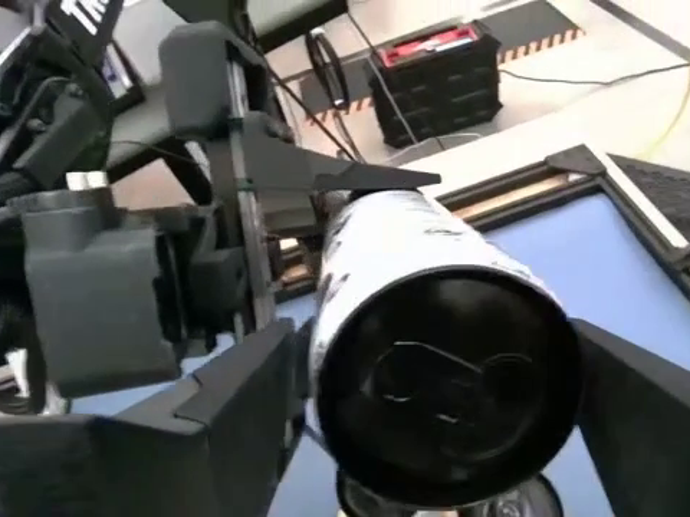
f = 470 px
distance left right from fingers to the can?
0.1 cm right.
